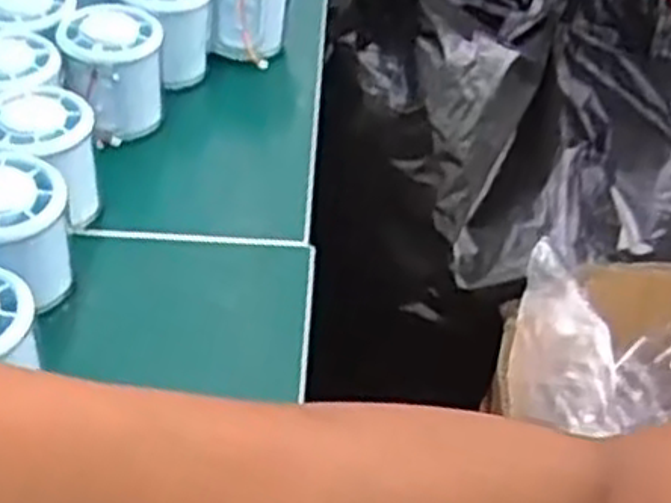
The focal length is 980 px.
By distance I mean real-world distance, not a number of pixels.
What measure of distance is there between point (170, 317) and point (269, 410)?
235mm

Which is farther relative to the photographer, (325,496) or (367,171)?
(367,171)

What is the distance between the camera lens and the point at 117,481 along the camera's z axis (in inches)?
7.43

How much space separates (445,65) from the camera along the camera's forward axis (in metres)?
0.75

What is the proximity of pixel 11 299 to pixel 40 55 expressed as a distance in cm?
18.4

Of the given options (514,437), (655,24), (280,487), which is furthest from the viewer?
(655,24)

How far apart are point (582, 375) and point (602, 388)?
0.02m

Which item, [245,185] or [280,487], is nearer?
[280,487]

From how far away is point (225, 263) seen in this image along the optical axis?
19.48 inches

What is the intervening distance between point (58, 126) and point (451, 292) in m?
0.41

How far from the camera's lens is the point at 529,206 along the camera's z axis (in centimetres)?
84.4

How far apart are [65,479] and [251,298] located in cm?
30.0

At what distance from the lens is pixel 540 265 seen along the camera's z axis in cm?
78.3

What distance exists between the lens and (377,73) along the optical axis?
759 mm

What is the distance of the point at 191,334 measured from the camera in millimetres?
466

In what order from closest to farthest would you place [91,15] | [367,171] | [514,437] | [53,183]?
1. [514,437]
2. [53,183]
3. [91,15]
4. [367,171]

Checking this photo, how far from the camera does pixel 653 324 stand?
83.0 cm

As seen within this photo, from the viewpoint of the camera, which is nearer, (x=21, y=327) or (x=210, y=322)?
(x=21, y=327)

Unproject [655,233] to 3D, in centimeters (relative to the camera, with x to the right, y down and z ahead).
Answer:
(28.9, -1.6, 89.2)

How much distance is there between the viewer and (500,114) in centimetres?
78.9

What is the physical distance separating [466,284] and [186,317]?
1.226 feet

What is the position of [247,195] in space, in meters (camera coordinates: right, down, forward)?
(-0.056, -0.035, 0.621)

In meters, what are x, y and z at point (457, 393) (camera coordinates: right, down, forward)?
(0.105, 0.123, 0.838)
